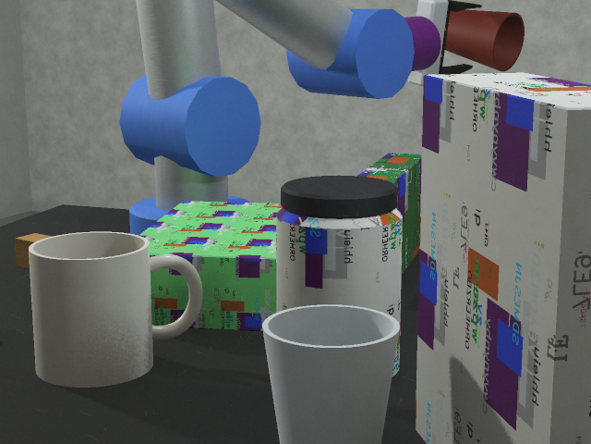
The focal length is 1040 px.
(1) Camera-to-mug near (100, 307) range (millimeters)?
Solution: 683 mm.
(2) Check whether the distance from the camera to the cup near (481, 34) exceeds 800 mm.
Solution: Yes.
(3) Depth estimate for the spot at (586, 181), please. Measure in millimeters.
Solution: 421 mm.
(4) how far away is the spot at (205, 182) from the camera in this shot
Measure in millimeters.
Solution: 1068 mm.
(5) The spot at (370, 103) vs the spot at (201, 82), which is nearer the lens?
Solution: The spot at (201, 82).
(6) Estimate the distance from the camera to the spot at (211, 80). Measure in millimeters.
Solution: 1030 mm.
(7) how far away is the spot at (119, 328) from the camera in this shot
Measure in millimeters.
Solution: 692 mm.
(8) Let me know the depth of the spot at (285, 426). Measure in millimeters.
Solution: 552 mm.
